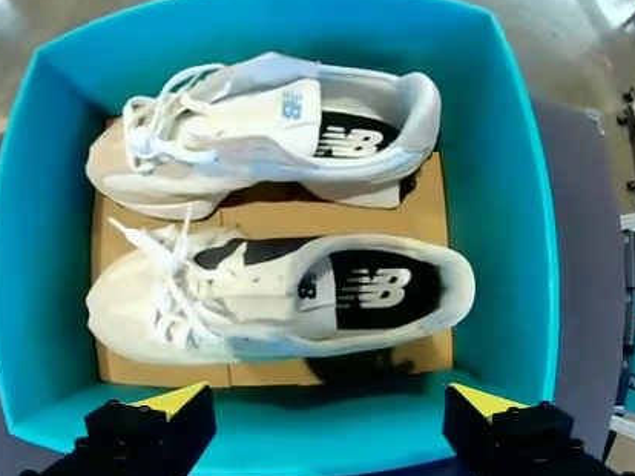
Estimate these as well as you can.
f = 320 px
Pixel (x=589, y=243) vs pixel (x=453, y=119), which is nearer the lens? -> Pixel (x=453, y=119)
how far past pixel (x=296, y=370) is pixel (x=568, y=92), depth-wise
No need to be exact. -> 1.01 m
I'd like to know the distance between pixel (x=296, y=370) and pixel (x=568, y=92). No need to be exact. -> 1.99 m
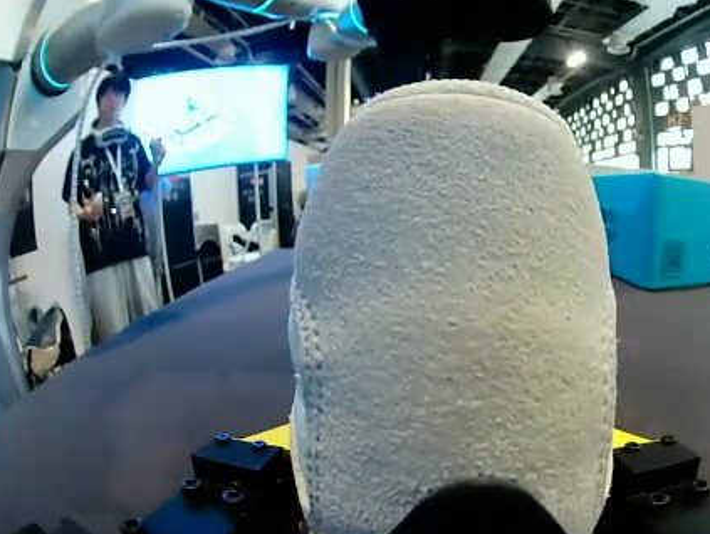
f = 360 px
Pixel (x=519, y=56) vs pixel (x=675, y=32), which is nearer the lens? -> Pixel (x=675, y=32)
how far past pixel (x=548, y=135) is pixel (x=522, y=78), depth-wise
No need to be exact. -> 5.90 m
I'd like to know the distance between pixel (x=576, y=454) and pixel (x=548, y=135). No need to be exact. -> 0.06 m
